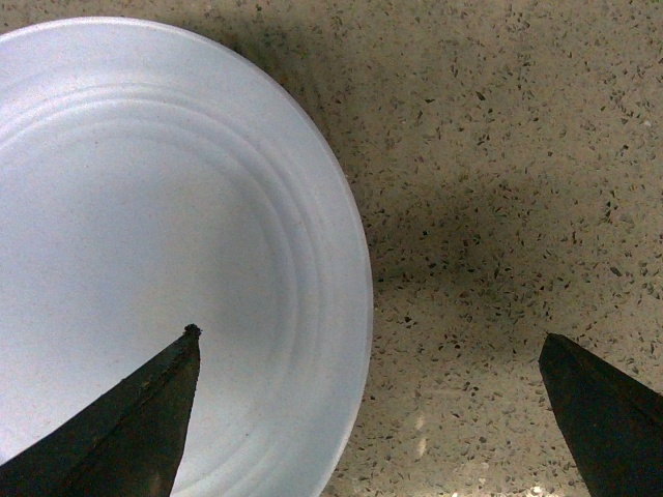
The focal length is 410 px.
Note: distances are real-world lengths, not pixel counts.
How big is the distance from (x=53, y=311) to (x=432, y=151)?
16.5 centimetres

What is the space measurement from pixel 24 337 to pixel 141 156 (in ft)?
0.283

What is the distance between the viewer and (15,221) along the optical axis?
16.6cm

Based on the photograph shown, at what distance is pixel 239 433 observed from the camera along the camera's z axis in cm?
15.5

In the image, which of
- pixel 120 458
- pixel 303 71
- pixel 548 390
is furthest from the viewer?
pixel 303 71

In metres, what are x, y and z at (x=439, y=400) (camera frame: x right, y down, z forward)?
(0.040, 0.055, 0.153)

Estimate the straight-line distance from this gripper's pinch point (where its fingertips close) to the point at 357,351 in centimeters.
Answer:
3.3

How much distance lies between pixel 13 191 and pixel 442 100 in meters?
0.179

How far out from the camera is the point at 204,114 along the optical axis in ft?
0.512

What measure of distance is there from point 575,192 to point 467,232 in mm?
44

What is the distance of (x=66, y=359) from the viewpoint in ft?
0.531

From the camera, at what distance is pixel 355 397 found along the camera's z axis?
0.129 meters

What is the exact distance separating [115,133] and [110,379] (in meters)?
0.099

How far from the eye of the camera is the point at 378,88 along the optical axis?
0.170m

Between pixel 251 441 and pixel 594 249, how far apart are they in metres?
0.147

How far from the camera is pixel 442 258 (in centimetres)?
15.9

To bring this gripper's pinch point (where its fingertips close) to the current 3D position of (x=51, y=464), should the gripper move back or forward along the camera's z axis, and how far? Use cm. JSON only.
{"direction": "back", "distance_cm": 4.0}

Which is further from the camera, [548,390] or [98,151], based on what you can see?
[98,151]

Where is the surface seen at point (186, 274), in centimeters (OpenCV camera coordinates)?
(-5.7, 0.8, 16.2)

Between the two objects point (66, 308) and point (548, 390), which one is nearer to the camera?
point (548, 390)

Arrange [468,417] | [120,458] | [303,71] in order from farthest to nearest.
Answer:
[303,71] > [468,417] > [120,458]

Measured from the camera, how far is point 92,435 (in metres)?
0.065

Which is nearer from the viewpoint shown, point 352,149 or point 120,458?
point 120,458

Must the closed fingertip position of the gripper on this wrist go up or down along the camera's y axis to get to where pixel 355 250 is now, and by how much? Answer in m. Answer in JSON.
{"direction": "up", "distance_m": 0.024}

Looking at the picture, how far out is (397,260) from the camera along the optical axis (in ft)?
0.526

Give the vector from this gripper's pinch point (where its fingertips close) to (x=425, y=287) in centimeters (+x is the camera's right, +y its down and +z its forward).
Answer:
(2.8, -0.9, 5.8)

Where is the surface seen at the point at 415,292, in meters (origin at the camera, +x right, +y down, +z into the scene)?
(0.032, 0.015, 0.158)
